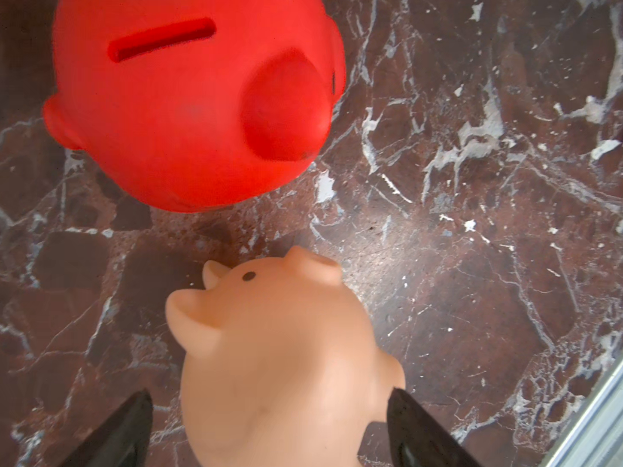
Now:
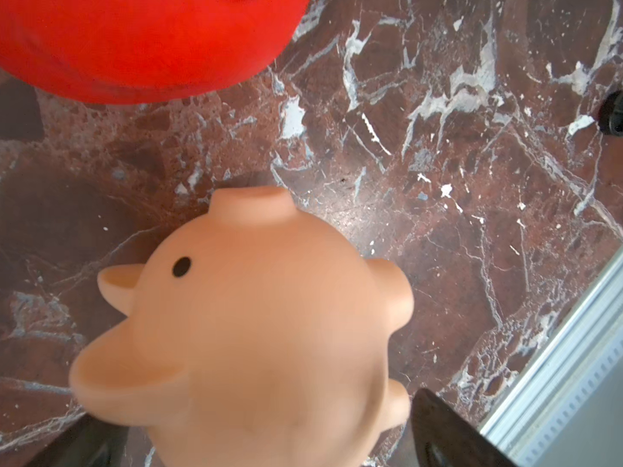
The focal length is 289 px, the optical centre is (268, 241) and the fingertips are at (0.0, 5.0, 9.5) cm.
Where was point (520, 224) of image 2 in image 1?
[555, 247]
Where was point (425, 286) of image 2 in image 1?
[462, 313]
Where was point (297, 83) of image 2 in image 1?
[326, 161]
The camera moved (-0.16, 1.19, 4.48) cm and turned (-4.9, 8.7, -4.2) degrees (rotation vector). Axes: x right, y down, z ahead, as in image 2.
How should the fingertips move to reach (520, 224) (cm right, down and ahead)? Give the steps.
Same point in image 1: (555, 247)
Lens distortion: small
Corrected for the turn = (555, 247) rotated by (4.9, -8.7, 4.2) degrees = (478, 240)
Shift in x = 478 − 520 = -42 px
Pixels from centre = 478 − 268 = 210 px
Depth = (focal length × move right − pixels from centre × move ahead) / shift = (289 × (-0.16) − 210 × 4.48) / (-42) = (-46.24 − 940.8) / (-42) = -987.04 / (-42) = 23.5 cm
Right of the camera = (x − centre x) × depth / focal length = (520 − 268) × 23.5 / 289 = 20.5 cm
Down from the camera = (y − centre y) × depth / focal length = (224 − 241) × 23.5 / 289 = -1.4 cm
Offset = (right, down, depth) − fingertips = (20.5, -1.4, 23.5) − (0.0, 5.0, 9.5) = (20.5, -6.4, 14.0) cm
Between the fingers? no
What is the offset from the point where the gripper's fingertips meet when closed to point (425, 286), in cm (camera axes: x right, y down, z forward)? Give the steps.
Same point in image 1: (462, 313)
Lens distortion: small
Corrected for the turn = (462, 313) rotated by (4.9, -8.7, 4.2) degrees = (397, 294)
Shift in x = 397 − 425 = -28 px
Pixels from centre = 397 − 268 = 129 px
Depth = (focal length × move right − pixels from centre × move ahead) / shift = (289 × (-0.16) − 129 × 4.48) / (-28) = (-46.24 − 577.92) / (-28) = -624.16 / (-28) = 22.3 cm
Right of the camera ≈ 12.1 cm
Down from the camera ≈ 3.2 cm
Offset = (right, down, depth) − fingertips = (12.1, 3.2, 22.3) − (0.0, 5.0, 9.5) = (12.1, -1.8, 12.8) cm
Between the fingers? no
